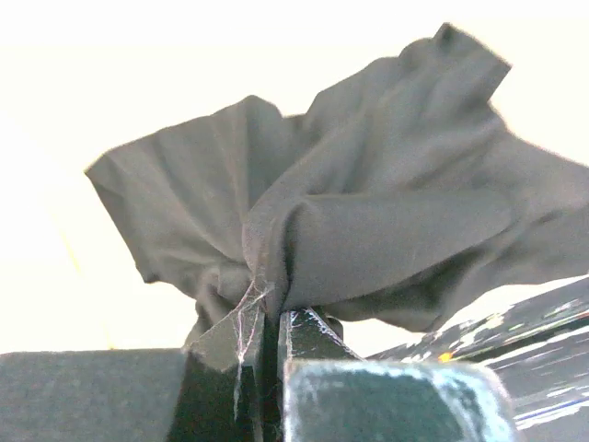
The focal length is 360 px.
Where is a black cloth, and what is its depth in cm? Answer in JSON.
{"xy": [391, 203], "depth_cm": 19.8}
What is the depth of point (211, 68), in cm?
24.0
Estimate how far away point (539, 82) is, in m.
0.231
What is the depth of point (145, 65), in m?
0.242
